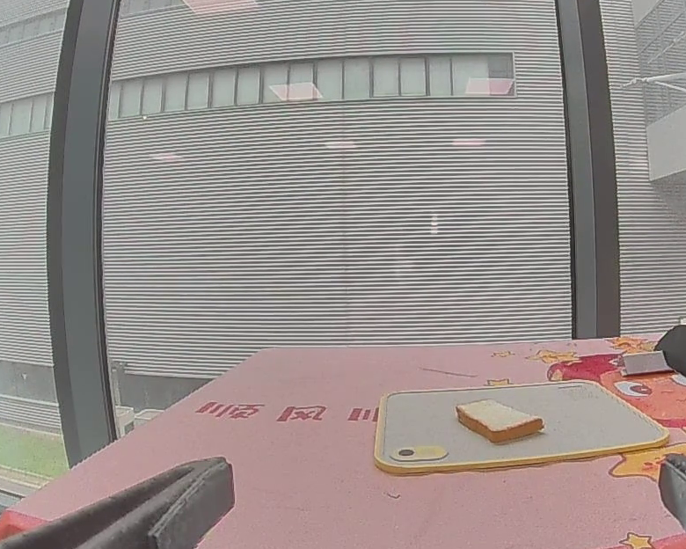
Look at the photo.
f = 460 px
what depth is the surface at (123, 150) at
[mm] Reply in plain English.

Along the camera's viewing axis, the surface at (123, 150) is 1338 millimeters out.

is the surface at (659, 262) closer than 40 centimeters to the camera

No.

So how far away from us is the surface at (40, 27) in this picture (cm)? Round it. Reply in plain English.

The surface at (40, 27) lies at roughly 133 centimeters from the camera.

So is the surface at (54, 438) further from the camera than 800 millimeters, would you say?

Yes.

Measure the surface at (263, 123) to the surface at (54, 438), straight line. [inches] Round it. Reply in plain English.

The surface at (54, 438) lies at a distance from the surface at (263, 123) of about 48 inches.

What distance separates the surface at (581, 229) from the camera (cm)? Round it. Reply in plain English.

The estimated depth of the surface at (581, 229) from the camera is 107 centimeters.

